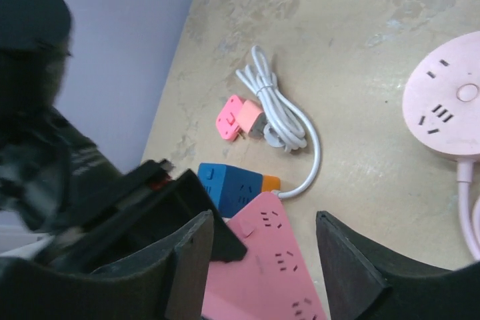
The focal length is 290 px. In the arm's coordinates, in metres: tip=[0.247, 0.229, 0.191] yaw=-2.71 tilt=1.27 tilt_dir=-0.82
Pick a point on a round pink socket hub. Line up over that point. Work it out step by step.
Round pink socket hub: pixel (474, 96)
Where the gripper would land: (401, 234)
Error right in the picture ≈ 0.082 m
Error up in the picture ≈ 0.097 m
Picture right, in the arm's axes = (cos(yaw), sin(yaw)) = (cos(-2.71), sin(-2.71)) = (-0.908, -0.418)
Picture up, in the arm's axes = (-sin(yaw), cos(yaw)) = (0.418, -0.908)
Move = error right × picture right + error up × picture up = 0.082 × (-0.908, -0.418) + 0.097 × (0.418, -0.908) = (-0.034, -0.122) m
New position = tip + move = (0.247, 0.229) + (-0.034, -0.122) = (0.213, 0.107) m
Length of the move = √((-0.034)² + (-0.122)²) = 0.127 m
Lined up before the move (within 0.02 m)? 0.127 ≥ 0.02, so no
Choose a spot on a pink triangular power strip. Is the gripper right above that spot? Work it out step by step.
Pink triangular power strip: pixel (260, 287)
Where the gripper would land: (401, 234)
Error right in the picture ≈ -0.067 m
Error up in the picture ≈ -0.042 m
Picture right, in the arm's axes = (cos(yaw), sin(yaw)) = (cos(-2.71), sin(-2.71)) = (-0.908, -0.418)
Picture up, in the arm's axes = (-sin(yaw), cos(yaw)) = (0.418, -0.908)
Move = error right × picture right + error up × picture up = -0.067 × (-0.908, -0.418) + (-0.042) × (0.418, -0.908) = (0.043, 0.066) m
New position = tip + move = (0.247, 0.229) + (0.043, 0.066) = (0.290, 0.295) m
Length of the move = √(0.043² + 0.066²) = 0.079 m
Lined up (within 0.02 m)? 0.079 ≥ 0.02, so no
